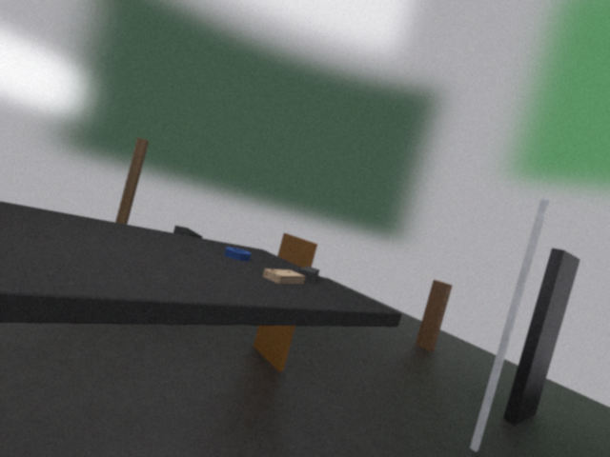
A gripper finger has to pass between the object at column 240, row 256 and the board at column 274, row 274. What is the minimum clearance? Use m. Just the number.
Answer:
0.13
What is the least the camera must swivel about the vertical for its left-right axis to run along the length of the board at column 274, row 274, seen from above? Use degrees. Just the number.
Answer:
55
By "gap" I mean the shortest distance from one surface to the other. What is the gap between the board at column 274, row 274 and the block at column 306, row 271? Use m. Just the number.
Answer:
0.02
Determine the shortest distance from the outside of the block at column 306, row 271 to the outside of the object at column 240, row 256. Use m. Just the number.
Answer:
0.14
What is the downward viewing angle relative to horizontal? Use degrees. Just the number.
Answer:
1
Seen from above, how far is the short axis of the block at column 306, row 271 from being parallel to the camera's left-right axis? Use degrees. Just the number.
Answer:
12
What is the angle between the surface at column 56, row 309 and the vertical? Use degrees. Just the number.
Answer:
0
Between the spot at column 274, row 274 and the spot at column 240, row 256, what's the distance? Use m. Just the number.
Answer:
0.17
